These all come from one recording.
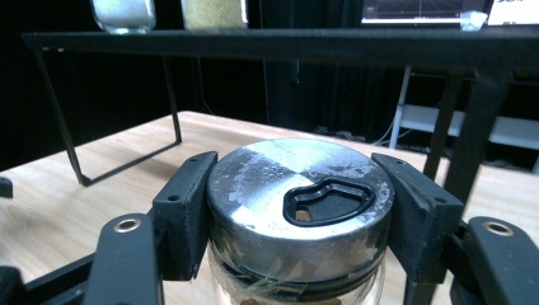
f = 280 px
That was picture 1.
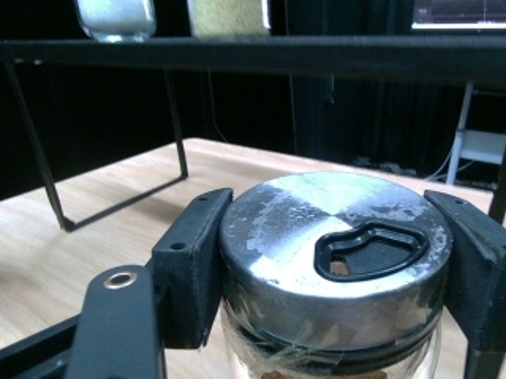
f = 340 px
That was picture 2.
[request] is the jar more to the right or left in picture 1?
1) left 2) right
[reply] 1) left
